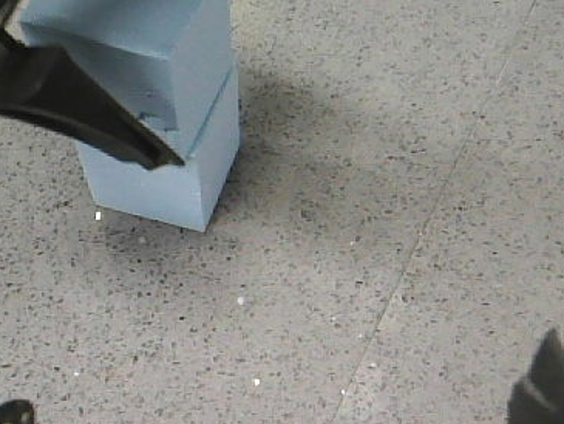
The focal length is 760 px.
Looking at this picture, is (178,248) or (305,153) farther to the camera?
(305,153)

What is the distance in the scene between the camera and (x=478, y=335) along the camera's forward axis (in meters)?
0.345

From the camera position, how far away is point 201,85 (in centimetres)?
31.2

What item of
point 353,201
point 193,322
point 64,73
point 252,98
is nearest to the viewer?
point 64,73

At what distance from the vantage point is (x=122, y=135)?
0.277m

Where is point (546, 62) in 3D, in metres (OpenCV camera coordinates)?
(0.149, -0.084, 0.441)

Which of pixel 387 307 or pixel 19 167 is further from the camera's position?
pixel 19 167

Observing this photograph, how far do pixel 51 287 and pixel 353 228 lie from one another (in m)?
0.147

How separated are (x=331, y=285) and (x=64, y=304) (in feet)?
0.408

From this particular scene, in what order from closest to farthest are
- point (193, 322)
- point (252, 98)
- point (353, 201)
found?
1. point (193, 322)
2. point (353, 201)
3. point (252, 98)

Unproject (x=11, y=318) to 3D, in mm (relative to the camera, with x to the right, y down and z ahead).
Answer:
(-123, 48, 343)

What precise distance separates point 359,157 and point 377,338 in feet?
0.338

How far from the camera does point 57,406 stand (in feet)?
1.052

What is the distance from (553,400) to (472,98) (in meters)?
0.339

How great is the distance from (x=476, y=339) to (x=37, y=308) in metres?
0.200

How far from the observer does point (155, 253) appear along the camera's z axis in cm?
36.4

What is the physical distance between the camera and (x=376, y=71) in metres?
0.435

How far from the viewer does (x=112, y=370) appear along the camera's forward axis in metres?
0.330

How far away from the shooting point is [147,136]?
290 millimetres

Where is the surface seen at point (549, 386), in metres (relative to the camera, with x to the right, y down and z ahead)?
(0.038, 0.025, 0.109)

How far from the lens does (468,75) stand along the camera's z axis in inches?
17.13

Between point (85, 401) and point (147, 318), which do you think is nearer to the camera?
point (85, 401)
